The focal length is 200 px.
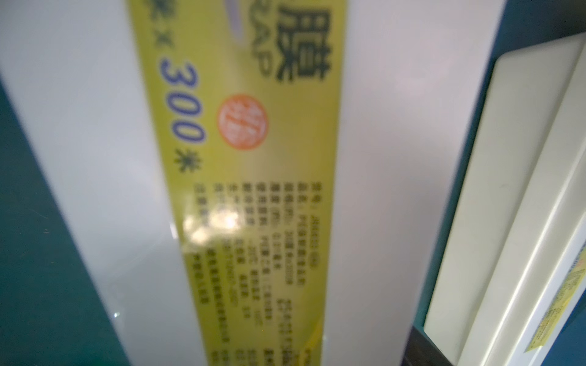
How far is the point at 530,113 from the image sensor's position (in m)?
0.16

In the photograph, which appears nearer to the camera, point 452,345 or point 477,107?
point 477,107

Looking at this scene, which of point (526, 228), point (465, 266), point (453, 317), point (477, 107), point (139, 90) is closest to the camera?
point (139, 90)

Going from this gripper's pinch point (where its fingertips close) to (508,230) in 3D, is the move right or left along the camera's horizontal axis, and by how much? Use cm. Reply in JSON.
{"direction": "right", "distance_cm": 19.9}

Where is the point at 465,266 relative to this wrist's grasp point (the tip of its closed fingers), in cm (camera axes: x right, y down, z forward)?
(19.8, 2.0, 13.5)

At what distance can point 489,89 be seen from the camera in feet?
0.62

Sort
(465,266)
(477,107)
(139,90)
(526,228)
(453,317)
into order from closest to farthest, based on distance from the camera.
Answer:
(139,90) < (526,228) < (477,107) < (465,266) < (453,317)

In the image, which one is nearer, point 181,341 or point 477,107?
point 181,341

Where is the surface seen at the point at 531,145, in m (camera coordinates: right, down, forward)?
(0.195, -0.041, 0.164)

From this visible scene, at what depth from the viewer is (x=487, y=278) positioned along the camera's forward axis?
8.20 inches

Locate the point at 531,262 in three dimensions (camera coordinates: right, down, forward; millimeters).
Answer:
(206, 50, 174)

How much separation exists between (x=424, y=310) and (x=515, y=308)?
0.388ft

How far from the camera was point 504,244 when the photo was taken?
0.19 m

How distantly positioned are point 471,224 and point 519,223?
42mm

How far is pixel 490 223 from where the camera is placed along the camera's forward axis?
0.20 m

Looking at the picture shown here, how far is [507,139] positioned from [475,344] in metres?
0.21

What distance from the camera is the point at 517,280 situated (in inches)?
7.23

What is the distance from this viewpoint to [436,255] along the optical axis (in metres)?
0.26

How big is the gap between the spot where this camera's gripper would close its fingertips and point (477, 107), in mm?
246

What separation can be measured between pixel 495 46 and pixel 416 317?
1.011 ft

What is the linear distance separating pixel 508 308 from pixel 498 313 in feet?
0.04

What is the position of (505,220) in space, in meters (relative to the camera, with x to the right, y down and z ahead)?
(0.198, 0.019, 0.187)

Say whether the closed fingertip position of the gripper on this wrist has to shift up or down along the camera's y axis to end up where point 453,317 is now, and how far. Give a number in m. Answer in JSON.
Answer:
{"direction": "down", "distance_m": 0.088}

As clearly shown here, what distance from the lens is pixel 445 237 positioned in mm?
249

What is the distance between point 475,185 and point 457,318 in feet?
0.51

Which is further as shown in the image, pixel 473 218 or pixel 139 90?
pixel 473 218

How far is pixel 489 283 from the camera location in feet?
0.68
